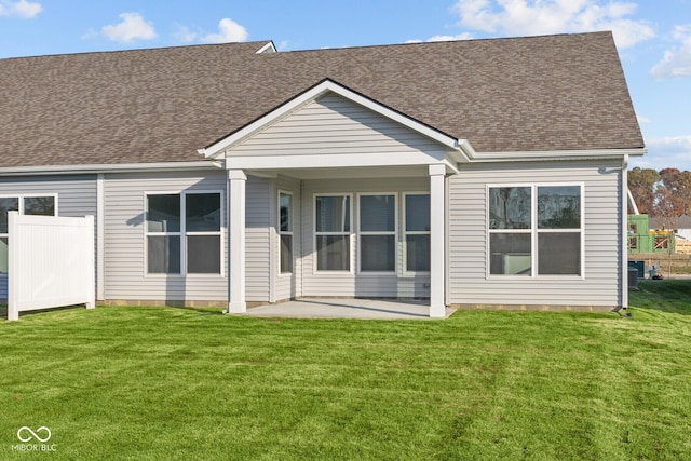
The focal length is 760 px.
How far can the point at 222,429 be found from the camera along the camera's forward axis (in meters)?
6.29

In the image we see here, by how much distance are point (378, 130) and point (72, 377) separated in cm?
654

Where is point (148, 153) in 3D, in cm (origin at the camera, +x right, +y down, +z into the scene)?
(-404, -157, 1555)

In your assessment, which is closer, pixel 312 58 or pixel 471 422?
pixel 471 422

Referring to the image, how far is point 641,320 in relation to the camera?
12.6m

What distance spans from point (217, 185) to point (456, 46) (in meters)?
7.22

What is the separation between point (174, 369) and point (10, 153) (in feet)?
32.7

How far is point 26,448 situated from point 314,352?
435cm

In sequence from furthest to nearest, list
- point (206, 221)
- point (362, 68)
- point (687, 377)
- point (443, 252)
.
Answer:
point (362, 68) → point (206, 221) → point (443, 252) → point (687, 377)

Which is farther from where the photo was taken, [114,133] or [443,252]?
[114,133]

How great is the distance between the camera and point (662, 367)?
868 centimetres

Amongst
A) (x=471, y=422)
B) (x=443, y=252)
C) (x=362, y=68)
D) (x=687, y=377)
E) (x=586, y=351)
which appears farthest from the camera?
(x=362, y=68)

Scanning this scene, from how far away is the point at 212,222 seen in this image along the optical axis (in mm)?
15234

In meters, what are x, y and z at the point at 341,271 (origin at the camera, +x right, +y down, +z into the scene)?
(-0.08, 0.86, 15.98)

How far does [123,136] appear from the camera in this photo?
16562 mm

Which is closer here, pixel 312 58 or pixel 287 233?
pixel 287 233

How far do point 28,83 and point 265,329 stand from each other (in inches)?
487

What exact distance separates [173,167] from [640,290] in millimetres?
11871

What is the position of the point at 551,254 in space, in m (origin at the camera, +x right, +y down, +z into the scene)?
(3.77, 0.44, 13.91)

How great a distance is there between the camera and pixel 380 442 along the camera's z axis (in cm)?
592

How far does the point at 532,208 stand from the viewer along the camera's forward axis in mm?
13898

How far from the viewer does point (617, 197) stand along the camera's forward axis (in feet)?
44.7

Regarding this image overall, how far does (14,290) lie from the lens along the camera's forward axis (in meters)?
13.0
